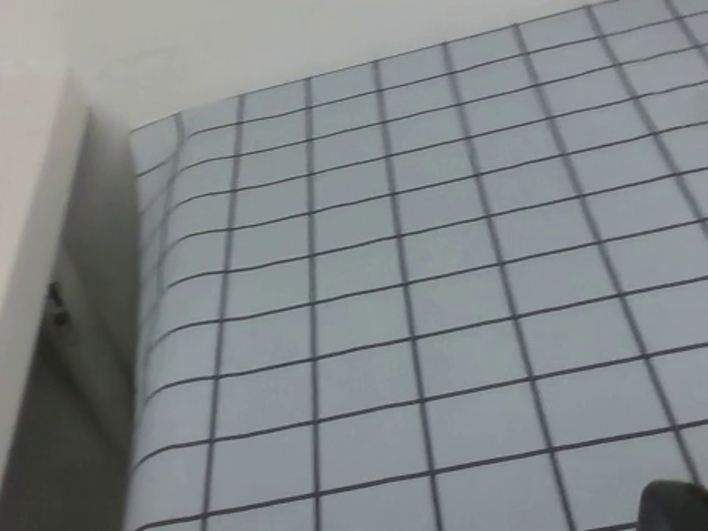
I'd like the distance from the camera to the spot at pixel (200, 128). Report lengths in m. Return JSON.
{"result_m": 0.633}

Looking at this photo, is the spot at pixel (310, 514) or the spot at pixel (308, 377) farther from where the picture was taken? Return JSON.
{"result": "spot at pixel (308, 377)"}

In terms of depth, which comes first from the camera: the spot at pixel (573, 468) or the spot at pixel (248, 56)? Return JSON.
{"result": "spot at pixel (573, 468)"}

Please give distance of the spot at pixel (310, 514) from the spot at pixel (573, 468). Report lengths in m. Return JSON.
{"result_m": 0.104}

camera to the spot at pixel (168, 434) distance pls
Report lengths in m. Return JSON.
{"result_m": 0.416}

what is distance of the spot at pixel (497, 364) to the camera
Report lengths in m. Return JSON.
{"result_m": 0.408}

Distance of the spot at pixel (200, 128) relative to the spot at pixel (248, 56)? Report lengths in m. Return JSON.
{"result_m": 0.062}

